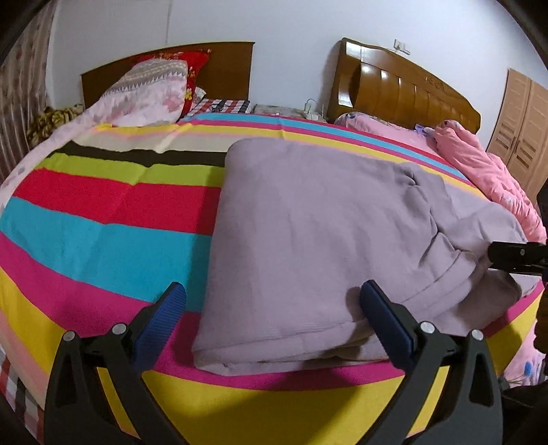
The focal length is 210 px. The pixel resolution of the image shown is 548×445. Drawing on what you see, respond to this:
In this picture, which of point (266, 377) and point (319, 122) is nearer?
point (266, 377)

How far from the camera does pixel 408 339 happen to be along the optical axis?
5.8 centimetres

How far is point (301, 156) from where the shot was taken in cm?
18.8

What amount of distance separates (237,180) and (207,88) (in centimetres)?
149.0

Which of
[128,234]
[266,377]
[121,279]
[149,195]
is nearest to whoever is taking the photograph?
[266,377]

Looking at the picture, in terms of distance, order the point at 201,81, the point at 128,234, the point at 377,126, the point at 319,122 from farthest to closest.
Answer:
the point at 201,81, the point at 377,126, the point at 319,122, the point at 128,234

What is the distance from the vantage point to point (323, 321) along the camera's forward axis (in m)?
0.09

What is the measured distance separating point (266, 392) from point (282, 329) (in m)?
0.04

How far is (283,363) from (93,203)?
22.7cm

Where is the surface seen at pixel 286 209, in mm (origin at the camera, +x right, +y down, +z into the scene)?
(9, -10, 132)

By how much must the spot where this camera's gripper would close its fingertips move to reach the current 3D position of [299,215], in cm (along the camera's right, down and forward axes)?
(1.7, -4.1, 0.1)

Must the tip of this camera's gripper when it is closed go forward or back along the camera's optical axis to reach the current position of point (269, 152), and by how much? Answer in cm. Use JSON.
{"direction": "forward", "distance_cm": 5.3}

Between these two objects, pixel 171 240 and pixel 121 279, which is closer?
pixel 121 279

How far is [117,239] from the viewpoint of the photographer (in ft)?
0.47

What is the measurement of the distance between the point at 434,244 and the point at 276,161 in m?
0.16

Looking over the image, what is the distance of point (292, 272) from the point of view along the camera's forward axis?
0.10m

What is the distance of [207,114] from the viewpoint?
1.348ft

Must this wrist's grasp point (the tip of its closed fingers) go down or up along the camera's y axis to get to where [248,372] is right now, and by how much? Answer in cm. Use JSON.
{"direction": "down", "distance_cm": 4.0}

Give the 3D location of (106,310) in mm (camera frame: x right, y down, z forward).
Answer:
(-110, 57, 101)

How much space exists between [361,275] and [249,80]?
155.8 cm

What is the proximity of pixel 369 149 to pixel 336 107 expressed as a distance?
1.18 meters

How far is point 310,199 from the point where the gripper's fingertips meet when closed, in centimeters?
6.1

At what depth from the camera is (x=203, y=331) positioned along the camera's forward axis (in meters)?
0.08

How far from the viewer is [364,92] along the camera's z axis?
118.3cm

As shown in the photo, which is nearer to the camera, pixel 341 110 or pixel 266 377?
pixel 266 377

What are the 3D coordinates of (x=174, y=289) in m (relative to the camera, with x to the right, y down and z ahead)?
(-0.050, 0.033, 0.097)

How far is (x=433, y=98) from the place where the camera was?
1170 millimetres
